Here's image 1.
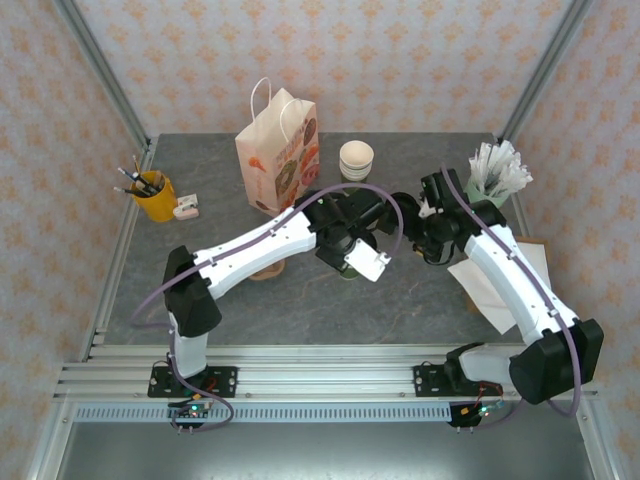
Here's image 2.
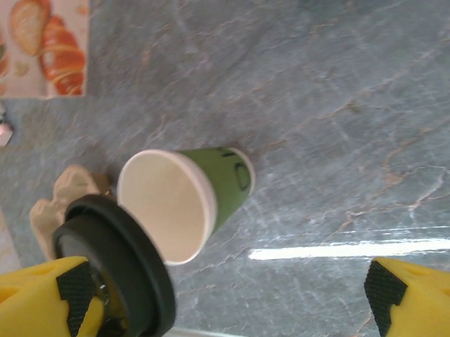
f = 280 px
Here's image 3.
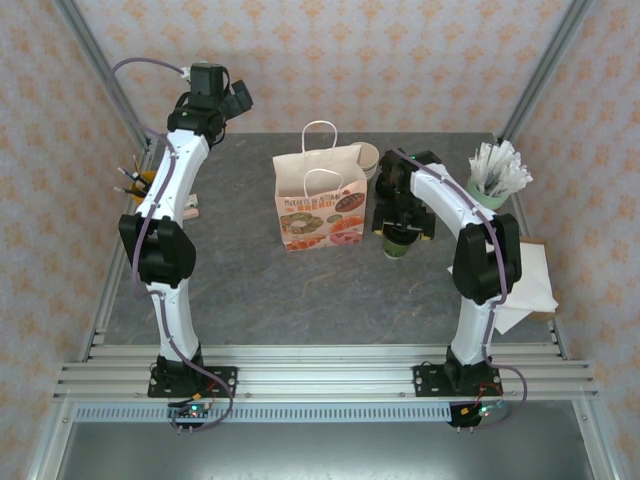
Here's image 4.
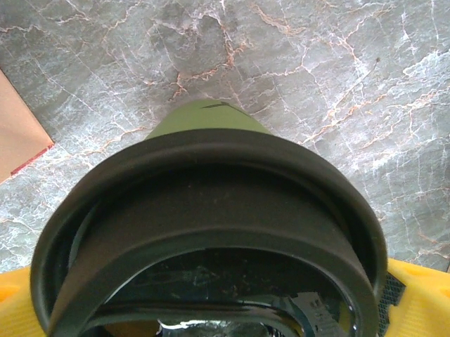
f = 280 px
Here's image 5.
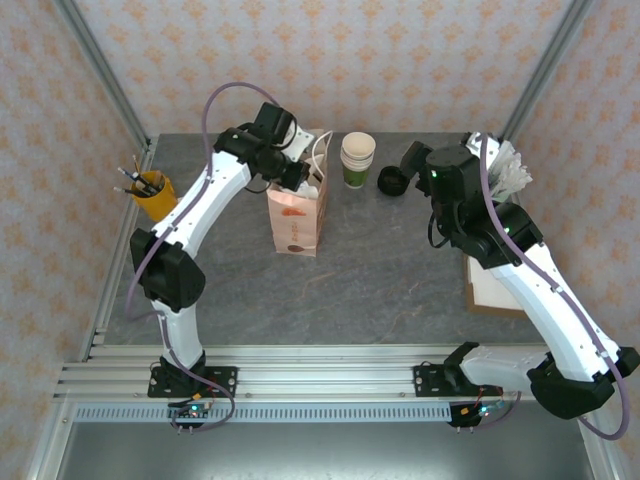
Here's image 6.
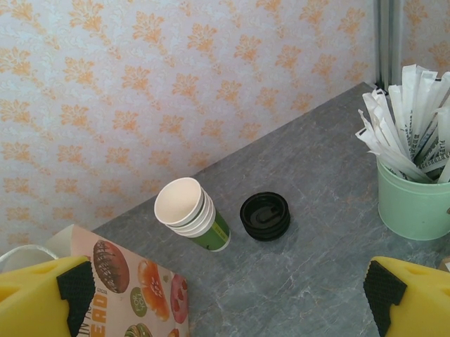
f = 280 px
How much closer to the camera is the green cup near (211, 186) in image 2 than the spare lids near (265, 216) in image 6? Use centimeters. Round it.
32
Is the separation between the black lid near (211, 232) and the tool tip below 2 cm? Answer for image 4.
Nope
